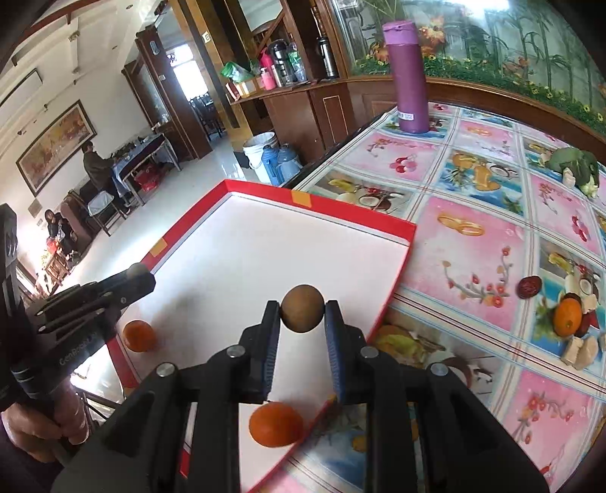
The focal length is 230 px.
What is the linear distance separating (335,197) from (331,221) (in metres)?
0.057

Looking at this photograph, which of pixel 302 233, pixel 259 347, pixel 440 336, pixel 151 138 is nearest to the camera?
pixel 259 347

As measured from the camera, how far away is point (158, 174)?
330.9 cm

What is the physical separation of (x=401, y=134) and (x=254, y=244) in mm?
333

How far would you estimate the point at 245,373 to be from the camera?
2.82 inches

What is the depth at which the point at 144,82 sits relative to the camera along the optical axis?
269.6 cm

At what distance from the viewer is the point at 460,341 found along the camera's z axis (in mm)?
131

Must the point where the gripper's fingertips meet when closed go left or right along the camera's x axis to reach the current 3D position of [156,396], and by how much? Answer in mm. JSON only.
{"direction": "left", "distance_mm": 44}

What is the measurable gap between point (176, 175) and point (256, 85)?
2237mm

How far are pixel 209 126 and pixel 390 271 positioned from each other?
14.869ft

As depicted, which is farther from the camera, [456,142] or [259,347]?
[456,142]

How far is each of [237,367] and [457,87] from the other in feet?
4.289

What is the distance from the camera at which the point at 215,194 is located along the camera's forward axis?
303 millimetres

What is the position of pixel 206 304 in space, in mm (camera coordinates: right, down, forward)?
(-90, 52, 207)

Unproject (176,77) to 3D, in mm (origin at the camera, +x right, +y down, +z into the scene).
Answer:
(-1830, -2535, 2366)

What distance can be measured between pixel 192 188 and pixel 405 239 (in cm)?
273.0

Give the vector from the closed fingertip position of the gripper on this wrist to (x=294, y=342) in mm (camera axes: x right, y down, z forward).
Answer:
(-6, 33, 37)

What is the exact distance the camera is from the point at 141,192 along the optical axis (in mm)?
3216

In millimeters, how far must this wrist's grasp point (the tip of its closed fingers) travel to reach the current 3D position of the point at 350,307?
59

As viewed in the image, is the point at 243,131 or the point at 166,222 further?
the point at 166,222

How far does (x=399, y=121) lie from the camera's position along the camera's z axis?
1.220ft

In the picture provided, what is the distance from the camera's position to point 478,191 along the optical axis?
219mm

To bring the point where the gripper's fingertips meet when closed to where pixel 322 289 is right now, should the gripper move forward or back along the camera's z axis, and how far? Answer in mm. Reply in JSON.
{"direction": "forward", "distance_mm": 62}

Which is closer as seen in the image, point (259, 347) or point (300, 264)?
point (259, 347)

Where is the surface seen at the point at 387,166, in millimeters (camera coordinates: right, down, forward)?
(124, -119, 302)

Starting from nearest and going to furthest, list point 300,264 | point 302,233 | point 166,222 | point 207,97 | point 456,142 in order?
point 300,264 < point 302,233 < point 456,142 < point 166,222 < point 207,97

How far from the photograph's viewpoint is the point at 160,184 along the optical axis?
311.1 cm
